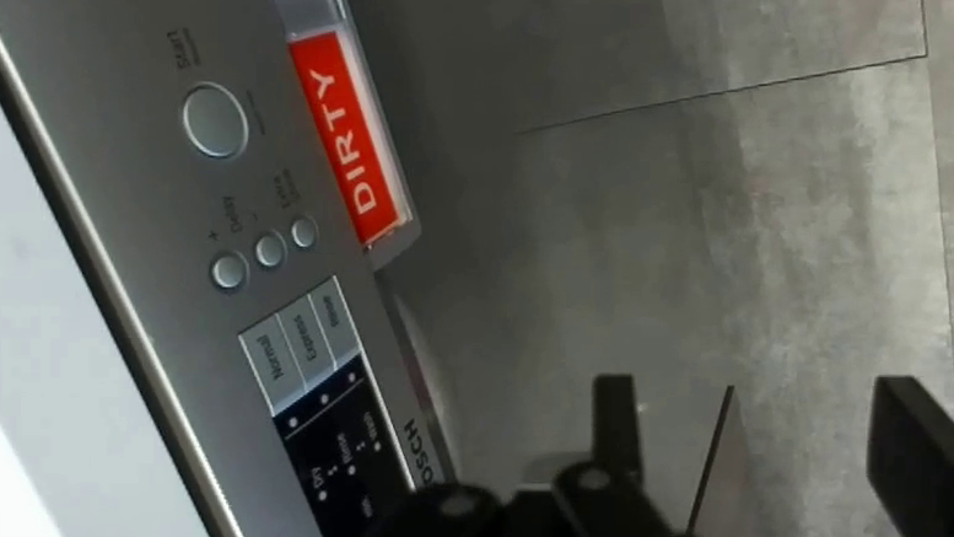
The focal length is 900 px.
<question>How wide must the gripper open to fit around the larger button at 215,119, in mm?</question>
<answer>I'd say 19mm.</answer>
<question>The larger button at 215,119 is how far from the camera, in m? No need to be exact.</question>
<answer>About 0.26m from the camera.</answer>
